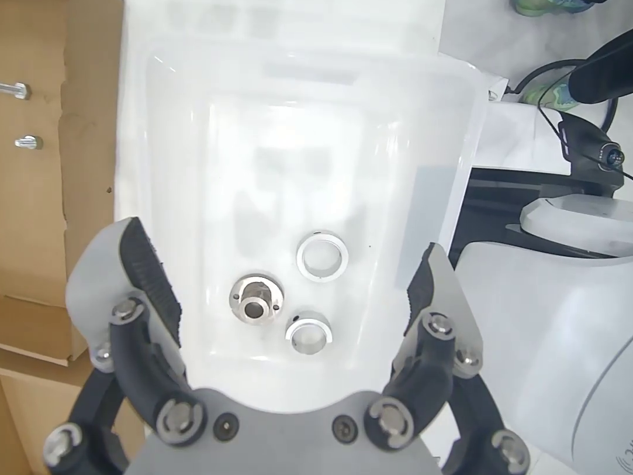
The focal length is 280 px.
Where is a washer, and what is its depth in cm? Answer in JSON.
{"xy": [320, 238], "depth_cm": 26.0}
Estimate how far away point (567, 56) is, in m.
0.81
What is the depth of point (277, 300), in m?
0.28
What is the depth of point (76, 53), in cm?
18.4
